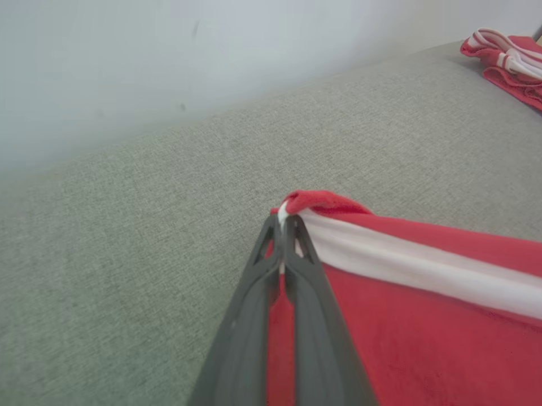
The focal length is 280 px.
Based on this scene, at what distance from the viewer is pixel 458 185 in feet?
0.660

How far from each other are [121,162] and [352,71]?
0.249 m

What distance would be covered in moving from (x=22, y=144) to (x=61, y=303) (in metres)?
0.260

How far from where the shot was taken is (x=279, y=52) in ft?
1.294

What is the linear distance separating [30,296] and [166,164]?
10.5 cm

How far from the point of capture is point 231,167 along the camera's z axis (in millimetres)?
193

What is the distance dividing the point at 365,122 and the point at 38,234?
0.807ft

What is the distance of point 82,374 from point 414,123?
0.944 ft

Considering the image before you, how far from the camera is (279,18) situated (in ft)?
1.174

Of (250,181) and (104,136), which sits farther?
(104,136)

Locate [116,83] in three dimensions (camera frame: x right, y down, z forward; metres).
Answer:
(-0.169, -0.131, 0.306)

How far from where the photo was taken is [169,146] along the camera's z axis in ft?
0.665

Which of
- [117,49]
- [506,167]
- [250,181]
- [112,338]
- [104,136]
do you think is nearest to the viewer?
[112,338]

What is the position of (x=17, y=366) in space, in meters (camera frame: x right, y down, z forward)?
(-0.107, 0.069, 0.109)

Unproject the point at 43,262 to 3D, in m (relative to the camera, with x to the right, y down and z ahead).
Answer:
(-0.117, 0.031, 0.139)

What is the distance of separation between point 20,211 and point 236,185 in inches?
5.01

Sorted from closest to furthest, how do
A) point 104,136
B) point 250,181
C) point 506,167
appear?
point 250,181 < point 506,167 < point 104,136

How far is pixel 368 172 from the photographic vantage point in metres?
0.200

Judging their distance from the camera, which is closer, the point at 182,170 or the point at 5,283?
the point at 5,283

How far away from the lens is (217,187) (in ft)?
0.592

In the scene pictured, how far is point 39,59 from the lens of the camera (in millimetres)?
253

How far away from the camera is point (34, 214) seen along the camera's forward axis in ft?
0.518

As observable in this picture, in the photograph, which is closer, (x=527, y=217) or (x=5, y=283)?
(x=5, y=283)
